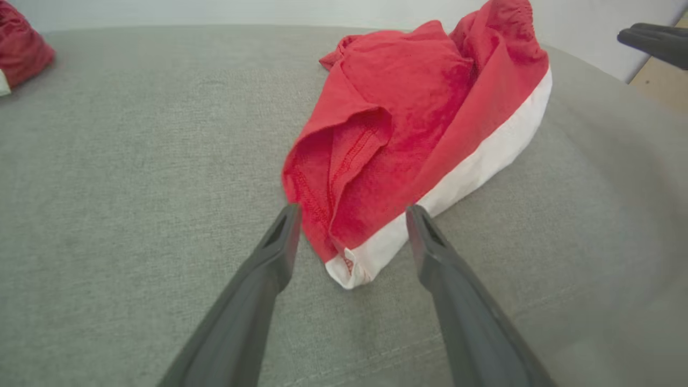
Prompt: Distance from pixel <467, 81> to pixel <214, 72> (mm)? Digits only.
Response: 227

Prompt: I need to know which of pixel <346, 178> and pixel <441, 112> is farther from the camera.
Response: pixel <441, 112>

Prompt: If I'm looking through this camera, how far away is pixel <258, 295> (mm)? Digits only.
Response: 69

Prompt: Compute the depth of pixel <501, 35> in camera coordinates. Report lengths in mm. Digits only.
Response: 226

Prompt: What distance is pixel <511, 80> from the camera at (mm)? Digits only.
Response: 219

Prompt: Pixel <467, 81> — depth (mm)? Digits only.
Response: 222

